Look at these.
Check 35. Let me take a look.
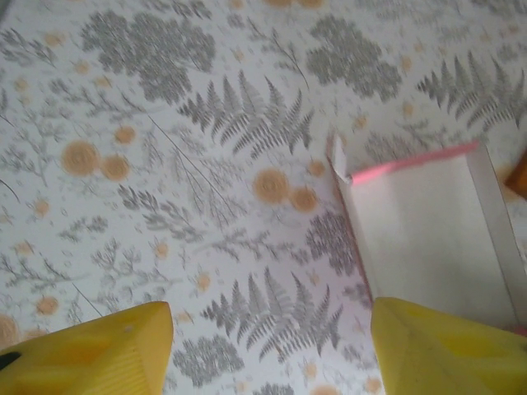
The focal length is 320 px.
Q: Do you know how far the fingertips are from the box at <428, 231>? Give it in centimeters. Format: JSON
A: {"result_cm": 34.2}
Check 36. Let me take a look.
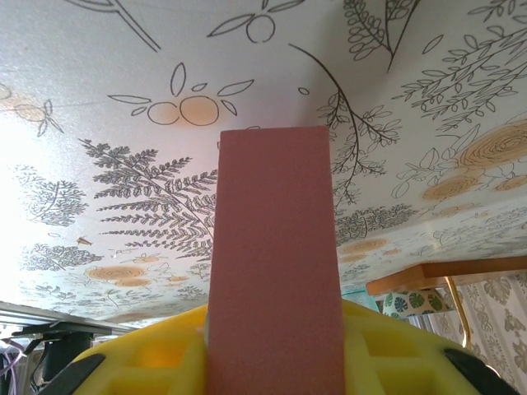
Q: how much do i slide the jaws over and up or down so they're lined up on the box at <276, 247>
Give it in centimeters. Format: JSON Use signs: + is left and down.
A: {"left_cm": 0.0, "down_cm": -3.1}
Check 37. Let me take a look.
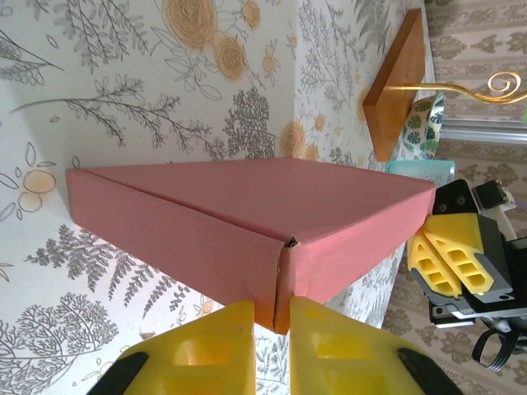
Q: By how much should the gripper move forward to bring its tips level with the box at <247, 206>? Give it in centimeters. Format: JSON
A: {"result_cm": 3.4}
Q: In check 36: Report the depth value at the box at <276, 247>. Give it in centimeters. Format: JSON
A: {"result_cm": 7.1}
